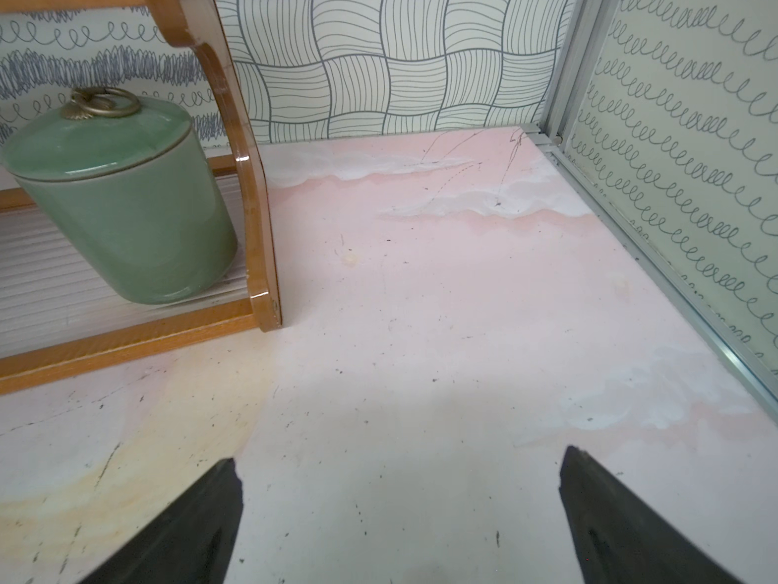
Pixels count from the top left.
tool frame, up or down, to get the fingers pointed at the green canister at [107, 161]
It's up.
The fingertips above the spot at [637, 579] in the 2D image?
Yes.
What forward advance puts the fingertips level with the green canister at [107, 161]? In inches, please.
The green canister at [107, 161] is 3.5 in ahead.
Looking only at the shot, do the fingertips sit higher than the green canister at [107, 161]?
No.
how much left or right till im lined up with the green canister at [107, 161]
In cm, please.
About 12.9 cm to the left, I think.
